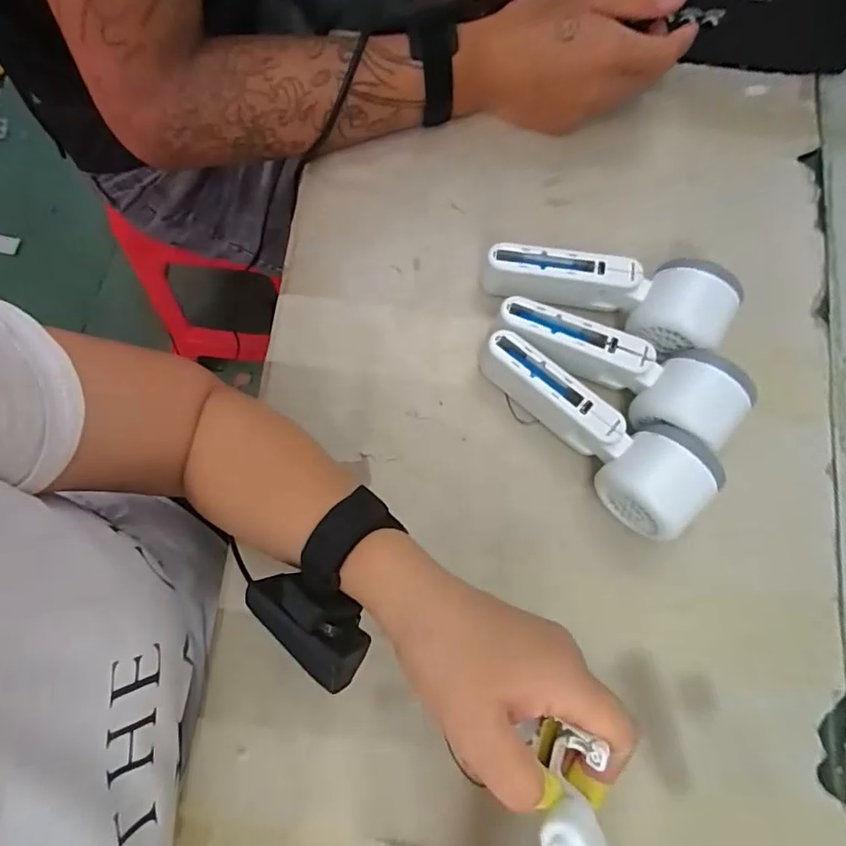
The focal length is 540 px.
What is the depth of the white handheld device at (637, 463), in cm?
36.3
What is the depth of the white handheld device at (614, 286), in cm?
38.8
